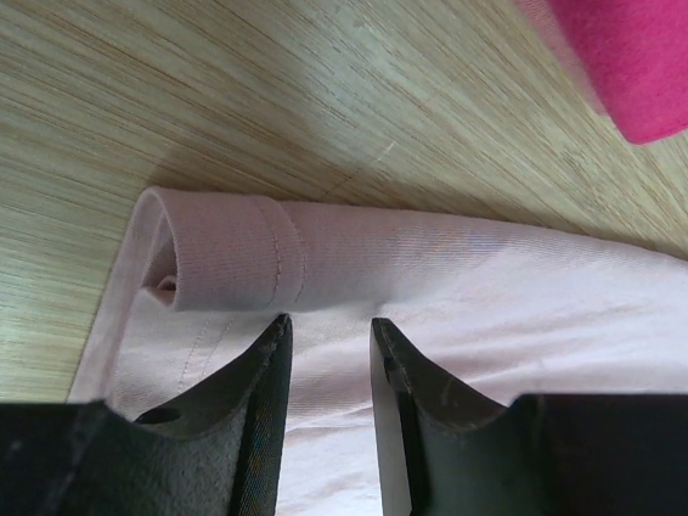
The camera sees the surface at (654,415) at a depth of 3.4 cm.
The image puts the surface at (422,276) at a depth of 13.7 cm.
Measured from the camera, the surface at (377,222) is 12.4 cm away.
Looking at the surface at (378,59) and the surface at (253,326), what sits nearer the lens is the surface at (378,59).
